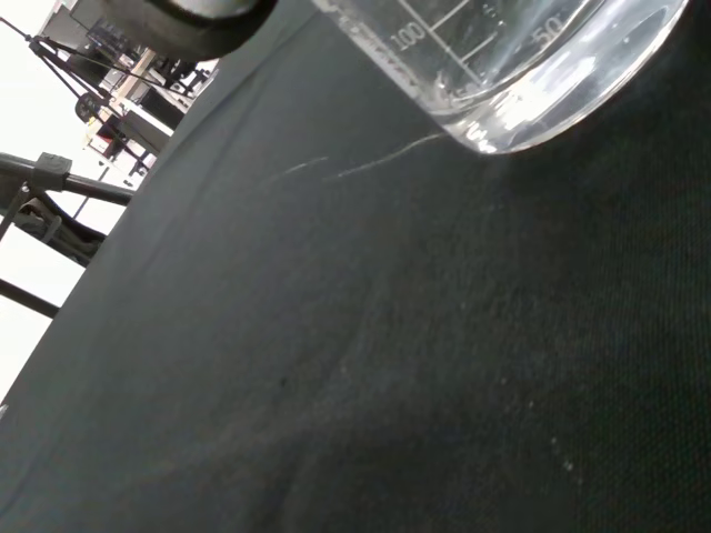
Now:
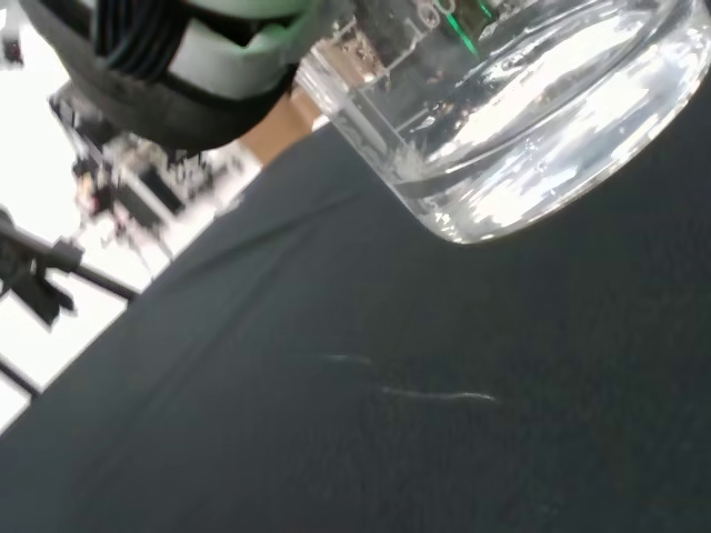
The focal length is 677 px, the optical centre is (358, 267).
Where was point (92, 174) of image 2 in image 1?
[96, 111]
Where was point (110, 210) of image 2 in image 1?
[125, 149]
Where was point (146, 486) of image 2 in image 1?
[145, 344]
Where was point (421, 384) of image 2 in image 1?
[373, 154]
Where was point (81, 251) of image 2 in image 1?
[66, 164]
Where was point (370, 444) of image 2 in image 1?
[329, 227]
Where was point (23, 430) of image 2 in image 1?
[53, 340]
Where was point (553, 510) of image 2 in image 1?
[501, 208]
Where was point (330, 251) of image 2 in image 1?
[289, 77]
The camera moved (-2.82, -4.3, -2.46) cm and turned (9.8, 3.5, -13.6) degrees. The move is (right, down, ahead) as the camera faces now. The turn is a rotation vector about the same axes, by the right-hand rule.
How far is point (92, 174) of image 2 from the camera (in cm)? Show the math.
In image 1: (96, 111)
Lens distortion: small
Corrected for the turn = (96, 111) rotated by (-9.8, -3.5, 13.6) degrees = (87, 165)
Shift in y = 165 - 174 = -9 px, too small to triangulate
Estimated depth ≈ 473.2 cm
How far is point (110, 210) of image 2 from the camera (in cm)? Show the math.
In image 1: (125, 149)
Lens distortion: small
Corrected for the turn = (125, 149) rotated by (-9.8, -3.5, 13.6) degrees = (105, 208)
Shift in x = 105 - 110 = -5 px, too small to triangulate
Estimated depth ≈ 483.8 cm
